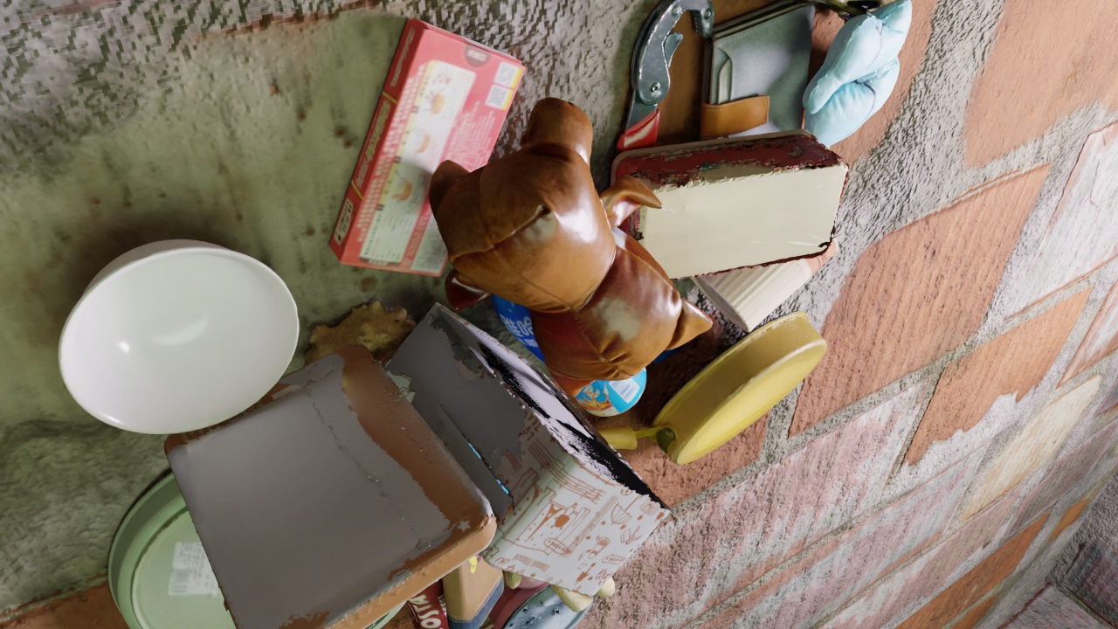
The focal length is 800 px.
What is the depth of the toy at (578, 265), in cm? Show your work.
Edge pixels: (540, 99), (693, 339)
Physical size ≈ 18.1 cm
Size in pixels = sqrt((693 - 540)^2 + (339 - 99)^2) = 285 px
Distance from the camera = focal length * physical size / size in pixels = 800 * 18.1 / 285 = 50.8 cm
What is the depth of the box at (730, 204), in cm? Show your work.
Edge pixels: (629, 218), (845, 186)
Physical size ≈ 16.2 cm
Size in pixels = sqrt((845 - 629)^2 + (218 - 186)^2) = 218 px
Distance from the camera = focal length * physical size / size in pixels = 800 * 16.2 / 218 = 59.4 cm
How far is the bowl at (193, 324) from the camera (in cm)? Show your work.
Edge pixels: (60, 338), (298, 338)
Physical size ≈ 13.2 cm
Size in pixels = 298 - 60 = 238 px
Distance from the camera = focal length * physical size / size in pixels = 800 * 13.2 / 238 = 44.4 cm
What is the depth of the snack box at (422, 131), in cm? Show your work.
Edge pixels: (468, 38), (378, 269)
Physical size ≈ 15.5 cm
Size in pixels = sqrt((468 - 378)^2 + (269 - 38)^2) = 248 px
Distance from the camera = focal length * physical size / size in pixels = 800 * 15.5 / 248 = 50.0 cm
